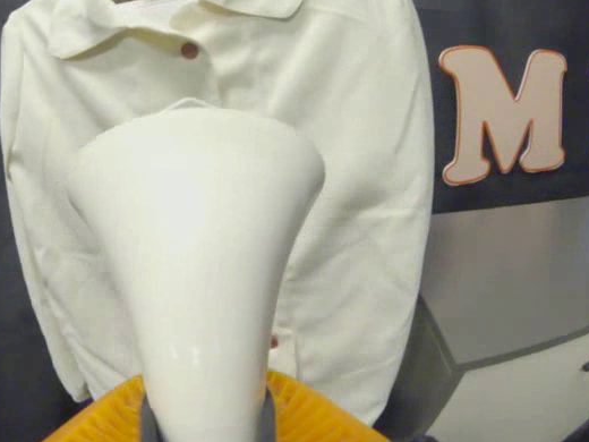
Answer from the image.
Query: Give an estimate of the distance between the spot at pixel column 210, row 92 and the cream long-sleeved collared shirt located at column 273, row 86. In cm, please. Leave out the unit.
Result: 4.9
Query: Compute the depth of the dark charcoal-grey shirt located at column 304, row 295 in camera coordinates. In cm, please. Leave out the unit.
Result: no dark charcoal-grey shirt visible
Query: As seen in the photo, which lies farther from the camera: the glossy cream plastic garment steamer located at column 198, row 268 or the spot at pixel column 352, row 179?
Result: spot at pixel column 352, row 179
